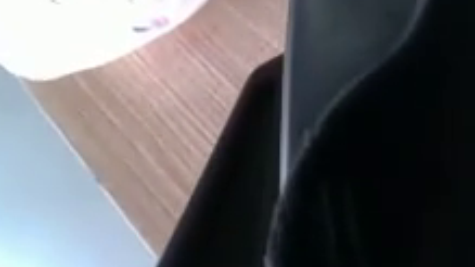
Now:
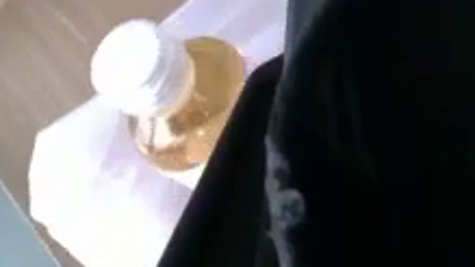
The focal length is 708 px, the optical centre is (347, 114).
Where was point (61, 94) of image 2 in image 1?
out of view
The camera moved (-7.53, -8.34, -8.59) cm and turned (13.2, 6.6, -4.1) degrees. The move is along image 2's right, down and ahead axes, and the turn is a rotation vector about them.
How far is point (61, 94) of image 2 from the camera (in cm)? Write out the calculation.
Match in image 1: out of view, so can't triangulate
Depth by eye ≈ 60.7 cm
